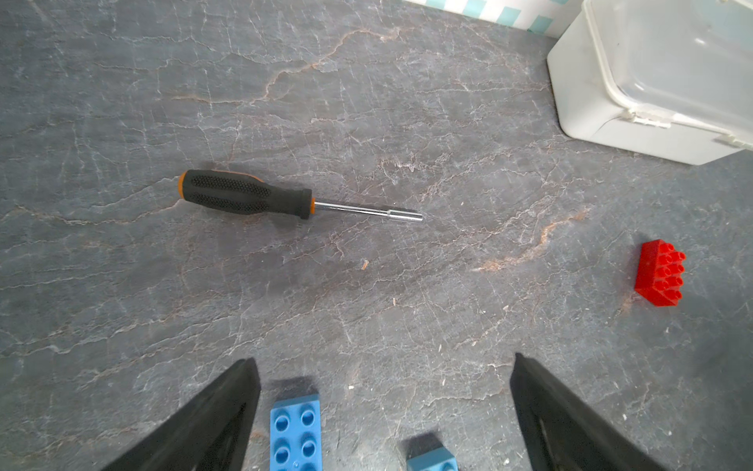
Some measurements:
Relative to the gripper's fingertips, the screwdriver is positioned 11.0 cm to the left, 2.4 cm up and 12.3 cm forward.
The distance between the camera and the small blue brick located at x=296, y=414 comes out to 17.3 cm.
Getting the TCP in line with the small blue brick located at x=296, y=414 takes 5.5 cm to the left and 9.1 cm down.
